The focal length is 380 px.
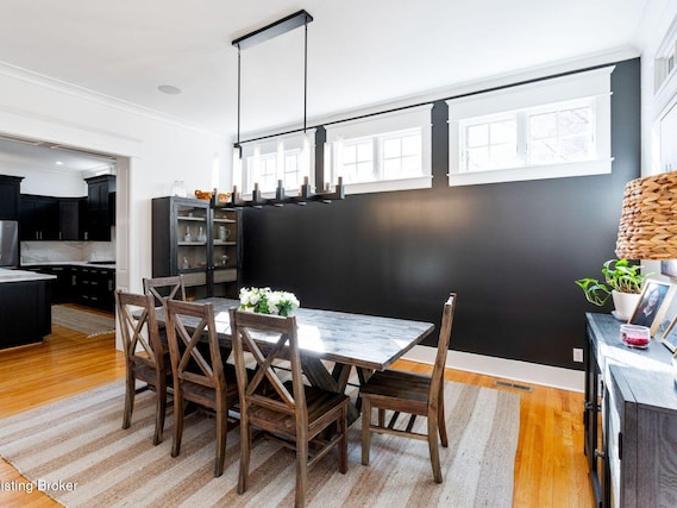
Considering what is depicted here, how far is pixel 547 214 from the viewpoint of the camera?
339cm

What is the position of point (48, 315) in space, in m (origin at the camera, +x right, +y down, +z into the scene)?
(-3.71, 0.79, 4.67)

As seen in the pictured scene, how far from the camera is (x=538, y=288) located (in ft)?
11.3

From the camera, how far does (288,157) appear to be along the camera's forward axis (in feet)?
16.6

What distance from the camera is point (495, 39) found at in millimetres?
2894

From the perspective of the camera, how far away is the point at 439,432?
2.47 metres

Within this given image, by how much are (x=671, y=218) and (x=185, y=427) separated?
2910mm

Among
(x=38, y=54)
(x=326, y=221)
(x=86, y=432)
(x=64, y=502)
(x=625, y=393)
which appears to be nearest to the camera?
(x=625, y=393)

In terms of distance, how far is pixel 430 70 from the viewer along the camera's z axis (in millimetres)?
3391

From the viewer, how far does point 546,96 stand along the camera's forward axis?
11.1ft

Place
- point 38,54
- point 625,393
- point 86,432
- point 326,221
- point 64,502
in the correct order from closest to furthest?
point 625,393 < point 64,502 < point 86,432 < point 38,54 < point 326,221

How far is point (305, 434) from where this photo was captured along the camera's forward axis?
1.82m

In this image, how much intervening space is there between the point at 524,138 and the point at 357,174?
1.77 m

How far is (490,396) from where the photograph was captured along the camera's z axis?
3.21 metres

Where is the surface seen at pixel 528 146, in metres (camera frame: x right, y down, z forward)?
(1.74, -0.98, 3.51)

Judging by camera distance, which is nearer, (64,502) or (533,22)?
(64,502)

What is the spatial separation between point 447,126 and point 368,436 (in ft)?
9.87

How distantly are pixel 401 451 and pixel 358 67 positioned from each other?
9.99ft

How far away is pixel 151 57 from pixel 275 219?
2.33 metres

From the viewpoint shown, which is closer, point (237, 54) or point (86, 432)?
point (86, 432)

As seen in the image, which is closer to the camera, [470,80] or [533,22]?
[533,22]

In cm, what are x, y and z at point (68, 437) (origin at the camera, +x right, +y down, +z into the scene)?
(-181, 122, 245)

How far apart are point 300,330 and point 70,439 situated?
168cm
